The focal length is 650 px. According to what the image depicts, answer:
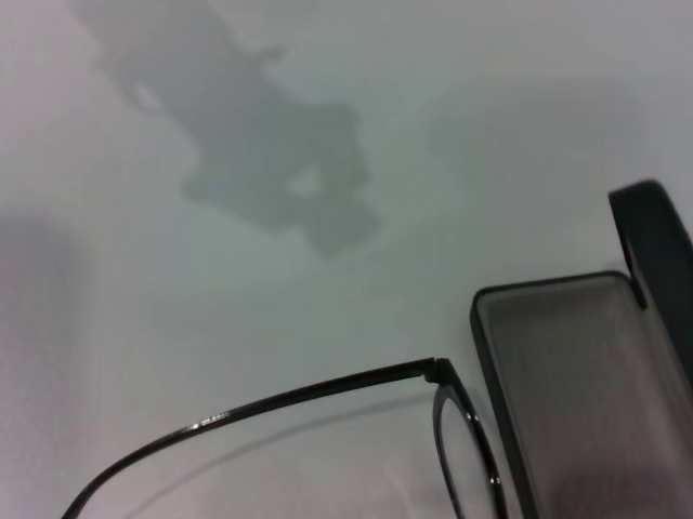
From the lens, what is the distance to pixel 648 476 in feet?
0.83

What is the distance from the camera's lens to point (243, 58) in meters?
0.36

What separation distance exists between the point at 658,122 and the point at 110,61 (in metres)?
0.29

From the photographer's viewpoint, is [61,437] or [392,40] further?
[392,40]

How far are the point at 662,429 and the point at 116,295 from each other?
0.23 m

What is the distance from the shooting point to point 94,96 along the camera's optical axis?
0.35 meters

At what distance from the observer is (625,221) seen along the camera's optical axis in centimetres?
22.0

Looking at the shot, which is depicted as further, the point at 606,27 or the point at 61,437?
the point at 606,27

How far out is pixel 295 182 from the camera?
0.32 metres

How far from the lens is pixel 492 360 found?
26.9 cm

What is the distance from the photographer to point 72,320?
0.29 meters

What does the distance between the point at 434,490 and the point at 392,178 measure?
5.76 inches

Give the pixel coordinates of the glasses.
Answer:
[326, 387]

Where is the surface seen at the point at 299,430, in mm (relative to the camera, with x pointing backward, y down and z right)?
(-257, 66, -21)

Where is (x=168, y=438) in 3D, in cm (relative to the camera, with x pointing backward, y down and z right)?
(-25.7, 6.9, -7.2)

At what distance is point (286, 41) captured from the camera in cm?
36.8

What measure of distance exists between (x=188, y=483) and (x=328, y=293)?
0.10 meters
